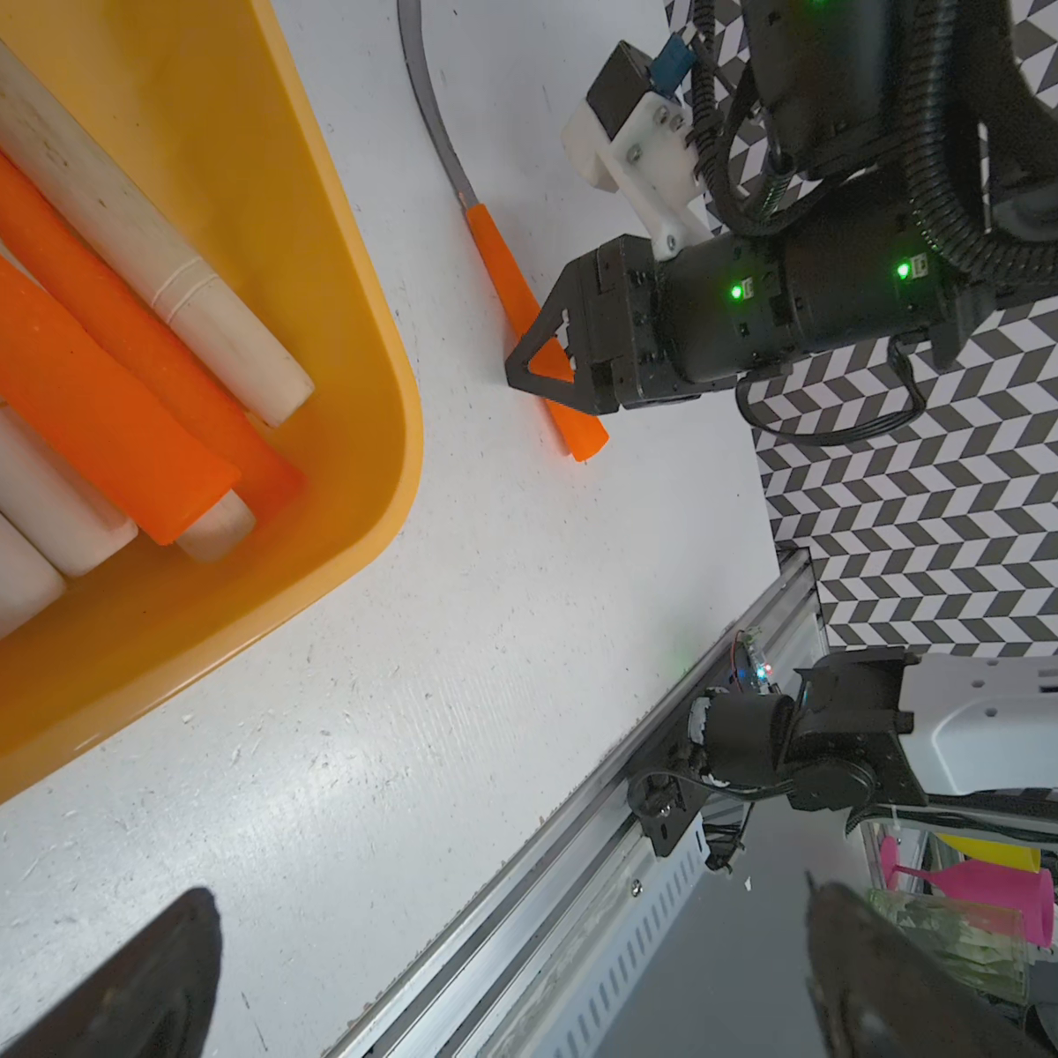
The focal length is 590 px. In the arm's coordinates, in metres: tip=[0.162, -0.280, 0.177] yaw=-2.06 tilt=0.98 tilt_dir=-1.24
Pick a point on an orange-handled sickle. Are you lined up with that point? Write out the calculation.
Orange-handled sickle: pixel (55, 255)
Spot straight below the gripper: (145, 776)
Offset right in the picture ≈ -0.047 m
Offset up in the picture ≈ 0.145 m
Picture right, in the arm's axes = (cos(yaw), sin(yaw)) = (cos(-2.06), sin(-2.06)) = (-0.470, -0.883)
Picture up, in the arm's axes = (-sin(yaw), cos(yaw)) = (0.883, -0.470)
Move = offset right × picture right + offset up × picture up = -0.047 × (-0.470, -0.883) + 0.145 × (0.883, -0.470) = (0.150, -0.027) m
New position = tip + move = (0.162, -0.280) + (0.150, -0.027) = (0.312, -0.307) m
Distance to move = √(0.150² + (-0.027)²) = 0.152 m
Lined up (within 0.02 m)? 0.152 ≥ 0.02, so no
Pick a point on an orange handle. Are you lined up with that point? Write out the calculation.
Orange handle: pixel (37, 354)
Spot straight below the gripper: (145, 776)
Offset right in the picture ≈ -0.050 m
Offset up in the picture ≈ 0.107 m
Picture right, in the arm's axes = (cos(yaw), sin(yaw)) = (cos(-2.06), sin(-2.06)) = (-0.470, -0.883)
Picture up, in the arm's axes = (-sin(yaw), cos(yaw)) = (0.883, -0.470)
Move = offset right × picture right + offset up × picture up = -0.050 × (-0.470, -0.883) + 0.107 × (0.883, -0.470) = (0.118, -0.006) m
New position = tip + move = (0.162, -0.280) + (0.118, -0.006) = (0.280, -0.286) m
Distance to move = √(0.118² + (-0.006)²) = 0.118 m
Lined up (within 0.02 m)? 0.118 ≥ 0.02, so no
